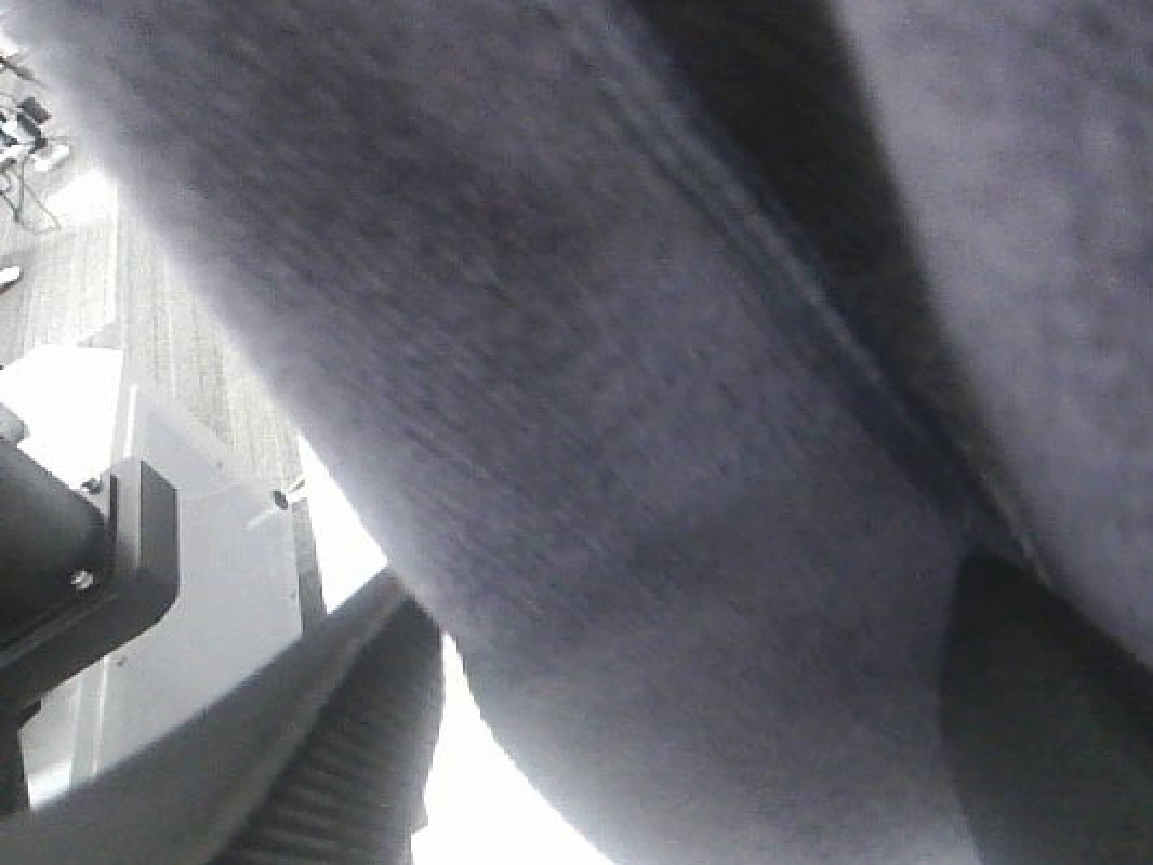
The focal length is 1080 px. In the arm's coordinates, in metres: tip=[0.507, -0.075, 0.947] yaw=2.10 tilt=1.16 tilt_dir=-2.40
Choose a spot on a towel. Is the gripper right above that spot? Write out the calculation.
Towel: pixel (650, 418)
Spot straight below the gripper: (694, 636)
Offset right in the picture ≈ 0.008 m (measured in the arm's xy plane; from this camera angle, the point appears left of the landing spot)
Offset up in the picture ≈ 0.007 m
Picture right, in the arm's axes = (cos(yaw), sin(yaw)) = (cos(2.10), sin(2.10)) = (-0.505, 0.863)
Picture up, in the arm's axes = (-sin(yaw), cos(yaw)) = (-0.863, -0.505)
Move = offset right × picture right + offset up × picture up = 0.008 × (-0.505, 0.863) + 0.007 × (-0.863, -0.505) = (-0.010, 0.003) m
Goal = tip + move = (0.507, -0.075) + (-0.010, 0.003) = (0.497, -0.072) m
Distance to move = √((-0.010)² + 0.003²) = 0.010 m
Lined up (within 0.02 m)? 0.010 < 0.02, so yes
